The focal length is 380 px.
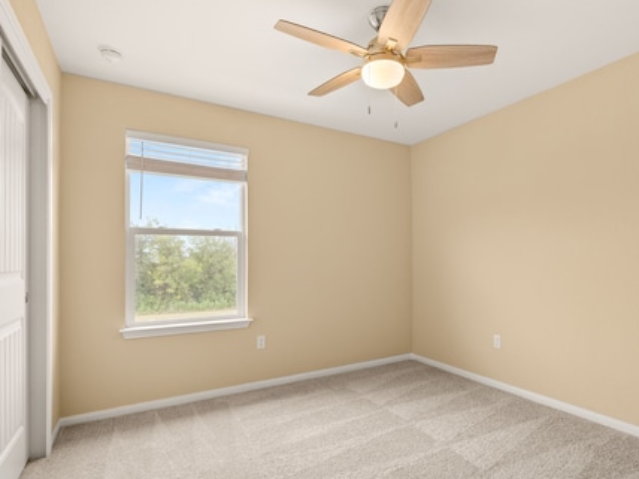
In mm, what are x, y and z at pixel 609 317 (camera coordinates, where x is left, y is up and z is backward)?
(-2073, -553, -2488)

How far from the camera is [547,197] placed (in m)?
2.97

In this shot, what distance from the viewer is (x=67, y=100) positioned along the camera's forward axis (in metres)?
3.05

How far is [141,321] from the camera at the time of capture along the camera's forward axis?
3.19m

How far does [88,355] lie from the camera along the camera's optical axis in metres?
2.97

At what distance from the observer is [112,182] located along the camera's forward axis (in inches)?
123

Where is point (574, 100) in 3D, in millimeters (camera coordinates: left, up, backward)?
(-1946, 1052, -2796)

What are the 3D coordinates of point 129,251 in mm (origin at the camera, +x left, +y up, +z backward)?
(1458, -108, -3152)

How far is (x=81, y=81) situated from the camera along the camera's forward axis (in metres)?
3.09

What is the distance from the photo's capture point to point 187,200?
3410 mm

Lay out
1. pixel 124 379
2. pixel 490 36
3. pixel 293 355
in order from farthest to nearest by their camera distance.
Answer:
pixel 293 355, pixel 124 379, pixel 490 36

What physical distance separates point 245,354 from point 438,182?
265 cm

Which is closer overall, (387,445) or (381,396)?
(387,445)

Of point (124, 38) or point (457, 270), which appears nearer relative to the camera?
point (124, 38)

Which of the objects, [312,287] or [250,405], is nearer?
[250,405]

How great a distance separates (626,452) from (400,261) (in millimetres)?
2681

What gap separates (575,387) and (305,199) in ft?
9.31

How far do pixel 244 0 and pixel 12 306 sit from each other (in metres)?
1.99

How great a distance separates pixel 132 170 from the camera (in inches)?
127

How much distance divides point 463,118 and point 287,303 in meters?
2.48

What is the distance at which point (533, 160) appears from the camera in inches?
121

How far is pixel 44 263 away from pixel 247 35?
6.07 ft

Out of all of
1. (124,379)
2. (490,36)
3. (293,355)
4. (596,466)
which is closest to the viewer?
(596,466)
